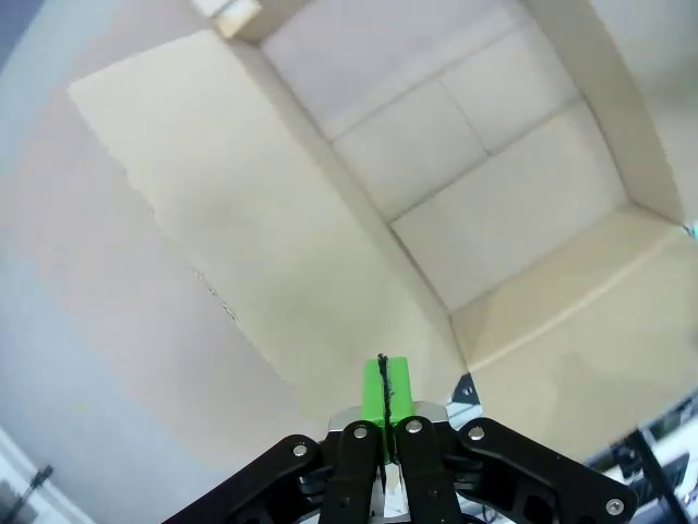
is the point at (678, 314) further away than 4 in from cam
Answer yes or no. yes
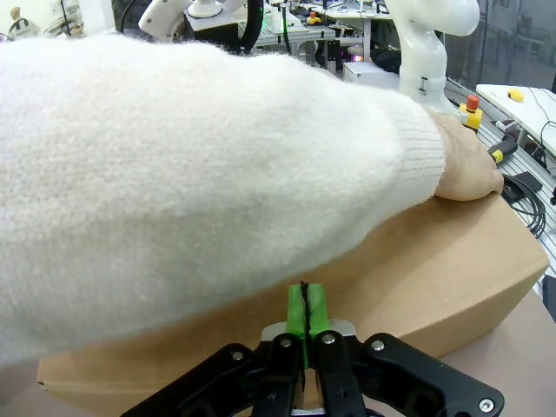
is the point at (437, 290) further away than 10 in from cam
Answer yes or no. no
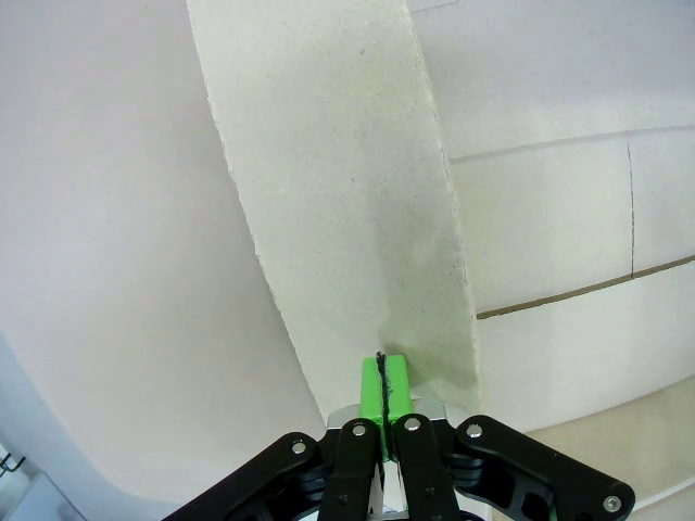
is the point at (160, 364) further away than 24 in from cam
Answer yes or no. no
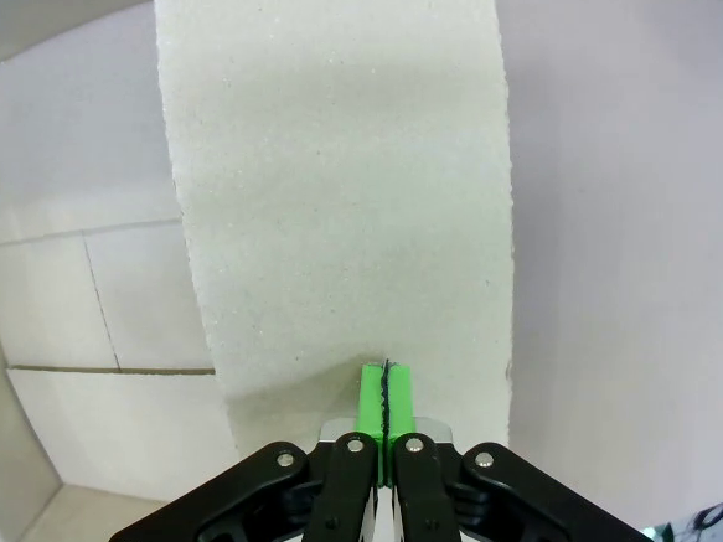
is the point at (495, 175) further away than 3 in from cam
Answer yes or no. yes
